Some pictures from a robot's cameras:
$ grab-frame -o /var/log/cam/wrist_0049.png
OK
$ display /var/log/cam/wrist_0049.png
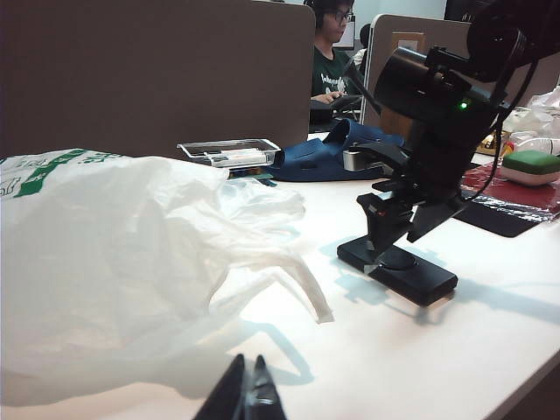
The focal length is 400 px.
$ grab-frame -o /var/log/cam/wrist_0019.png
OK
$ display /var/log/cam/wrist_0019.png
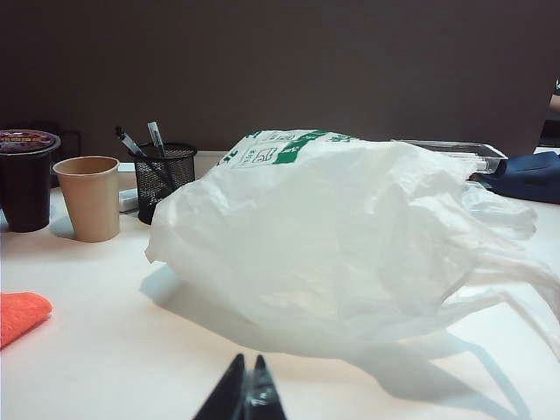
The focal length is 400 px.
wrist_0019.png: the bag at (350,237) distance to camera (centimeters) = 31
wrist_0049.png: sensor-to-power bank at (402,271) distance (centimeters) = 48
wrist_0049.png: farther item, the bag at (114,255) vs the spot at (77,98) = spot at (77,98)
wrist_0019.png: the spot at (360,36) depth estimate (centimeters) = 70
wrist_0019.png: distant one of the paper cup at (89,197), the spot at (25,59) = spot at (25,59)
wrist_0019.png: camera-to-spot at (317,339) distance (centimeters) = 36
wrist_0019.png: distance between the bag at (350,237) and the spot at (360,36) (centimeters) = 52
